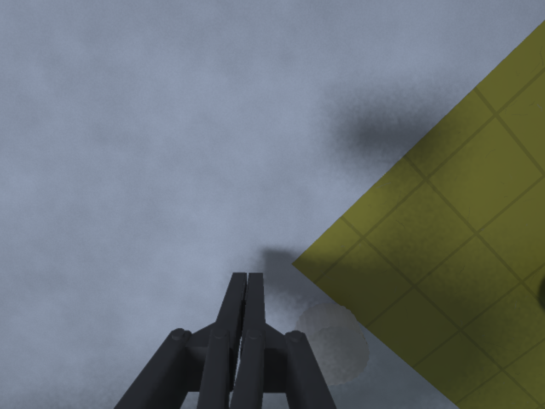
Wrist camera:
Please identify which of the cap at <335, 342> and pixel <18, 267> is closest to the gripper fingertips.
cap at <335, 342>

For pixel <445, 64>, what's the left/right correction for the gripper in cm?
right by 11.5

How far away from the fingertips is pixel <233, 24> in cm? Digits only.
14.7

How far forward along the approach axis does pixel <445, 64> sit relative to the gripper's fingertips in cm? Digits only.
4.5

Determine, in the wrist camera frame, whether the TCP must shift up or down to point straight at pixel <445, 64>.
up

